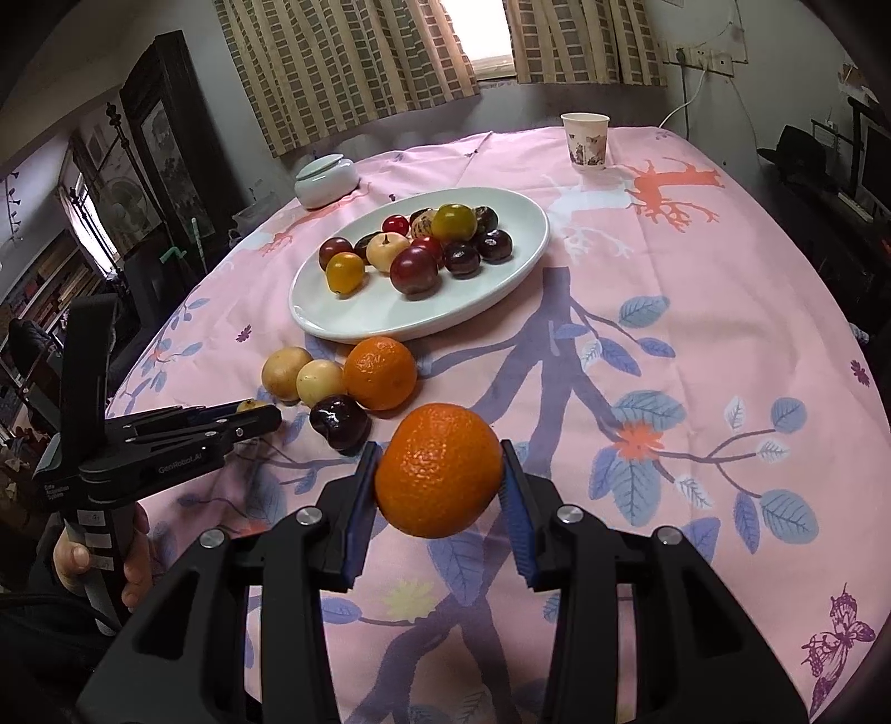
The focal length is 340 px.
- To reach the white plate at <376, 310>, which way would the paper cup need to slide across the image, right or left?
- Left
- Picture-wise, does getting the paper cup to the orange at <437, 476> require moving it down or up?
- Down
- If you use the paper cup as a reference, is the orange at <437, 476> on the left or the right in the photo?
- Left
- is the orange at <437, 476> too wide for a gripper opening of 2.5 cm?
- Yes
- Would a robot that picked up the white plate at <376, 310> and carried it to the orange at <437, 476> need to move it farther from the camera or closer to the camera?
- Closer
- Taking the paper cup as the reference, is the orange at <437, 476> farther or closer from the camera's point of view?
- Closer
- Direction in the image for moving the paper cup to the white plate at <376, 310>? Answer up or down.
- Down
